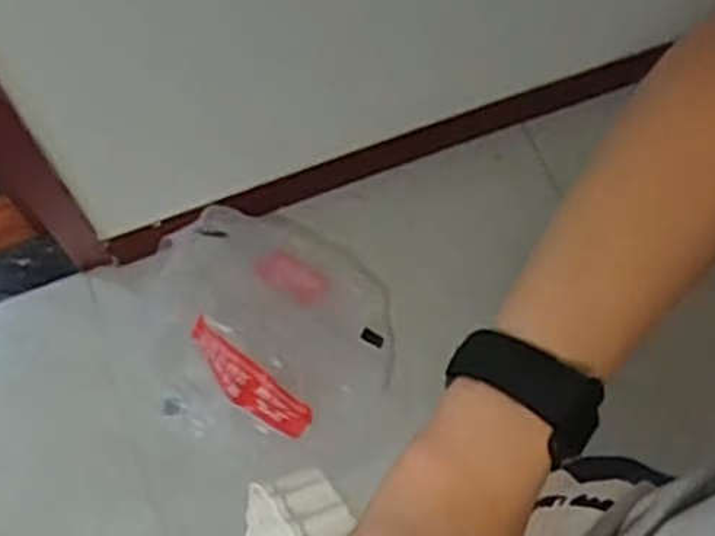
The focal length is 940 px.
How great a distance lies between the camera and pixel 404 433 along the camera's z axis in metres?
1.412

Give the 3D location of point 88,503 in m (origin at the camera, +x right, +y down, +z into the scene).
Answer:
(-0.397, 0.347, 1.399)

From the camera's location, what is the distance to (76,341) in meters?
1.511

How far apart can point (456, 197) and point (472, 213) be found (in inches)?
1.51

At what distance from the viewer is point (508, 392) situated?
0.359m

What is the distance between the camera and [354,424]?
1405 millimetres

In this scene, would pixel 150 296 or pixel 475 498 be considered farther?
pixel 150 296

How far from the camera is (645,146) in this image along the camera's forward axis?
344 mm

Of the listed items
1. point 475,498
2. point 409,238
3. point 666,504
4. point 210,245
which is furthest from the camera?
point 409,238

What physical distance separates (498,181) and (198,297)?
1.759 feet

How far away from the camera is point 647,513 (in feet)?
1.342

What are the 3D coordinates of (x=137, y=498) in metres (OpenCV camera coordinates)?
(-0.328, 0.345, 1.415)

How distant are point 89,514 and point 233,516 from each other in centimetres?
21.1

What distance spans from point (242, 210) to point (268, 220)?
4.5cm

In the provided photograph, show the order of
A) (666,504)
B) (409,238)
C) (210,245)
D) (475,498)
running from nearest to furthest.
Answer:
(475,498)
(666,504)
(210,245)
(409,238)

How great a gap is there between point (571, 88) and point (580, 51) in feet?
0.553

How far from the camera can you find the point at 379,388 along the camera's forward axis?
1417 mm

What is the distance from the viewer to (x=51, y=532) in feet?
4.499

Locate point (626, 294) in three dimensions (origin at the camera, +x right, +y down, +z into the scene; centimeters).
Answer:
(10.4, 1.0, 36.0)

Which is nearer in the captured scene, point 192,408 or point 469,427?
point 469,427

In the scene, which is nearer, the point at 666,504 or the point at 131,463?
the point at 666,504

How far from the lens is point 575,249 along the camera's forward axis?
1.172 ft

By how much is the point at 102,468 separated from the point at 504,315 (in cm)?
117.8
